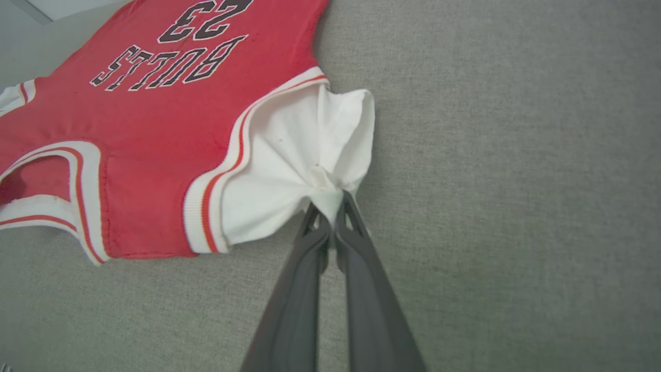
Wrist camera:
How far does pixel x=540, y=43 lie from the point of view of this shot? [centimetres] About 17.0 centimetres from the camera.
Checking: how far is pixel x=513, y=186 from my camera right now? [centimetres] The camera is 13.7 centimetres from pixel x=513, y=186.
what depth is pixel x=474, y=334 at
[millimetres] Roughly 118 millimetres from the viewpoint.
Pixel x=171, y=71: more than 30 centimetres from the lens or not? no
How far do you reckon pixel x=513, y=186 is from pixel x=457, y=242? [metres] They're about 0.045 metres apart.
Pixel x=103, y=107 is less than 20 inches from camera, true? yes
